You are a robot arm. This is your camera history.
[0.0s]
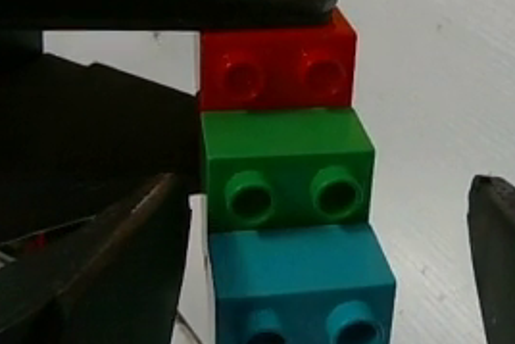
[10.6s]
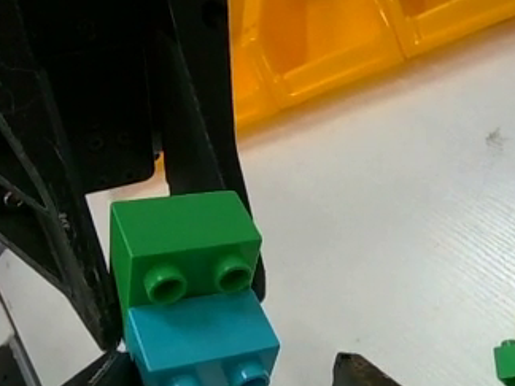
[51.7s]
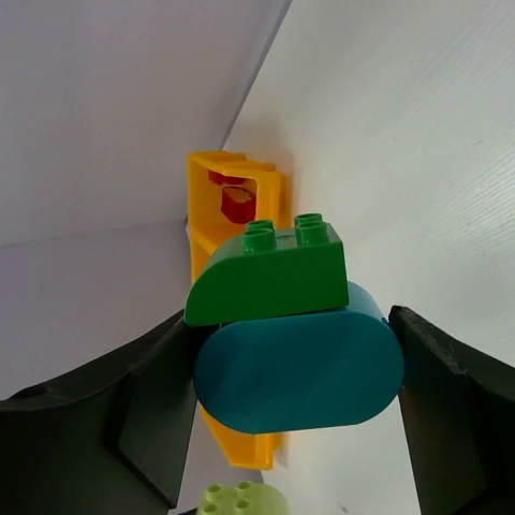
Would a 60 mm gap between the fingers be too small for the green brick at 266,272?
Nope.

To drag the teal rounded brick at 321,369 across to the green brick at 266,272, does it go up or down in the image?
Up.

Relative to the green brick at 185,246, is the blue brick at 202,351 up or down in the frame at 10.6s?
Down.

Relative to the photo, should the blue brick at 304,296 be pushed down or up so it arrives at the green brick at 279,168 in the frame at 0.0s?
Up.

